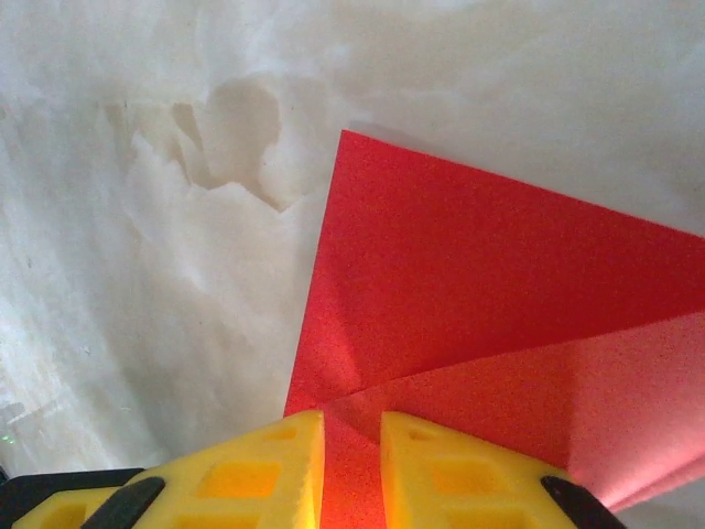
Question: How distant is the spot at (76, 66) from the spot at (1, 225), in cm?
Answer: 12.1 cm

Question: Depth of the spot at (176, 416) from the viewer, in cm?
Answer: 14.8 cm

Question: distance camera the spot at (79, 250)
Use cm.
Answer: 16.7 cm

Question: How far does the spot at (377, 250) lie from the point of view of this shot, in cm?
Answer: 8.2 cm

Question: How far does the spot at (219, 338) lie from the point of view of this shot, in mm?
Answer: 124 mm

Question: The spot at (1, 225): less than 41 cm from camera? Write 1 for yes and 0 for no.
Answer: 1

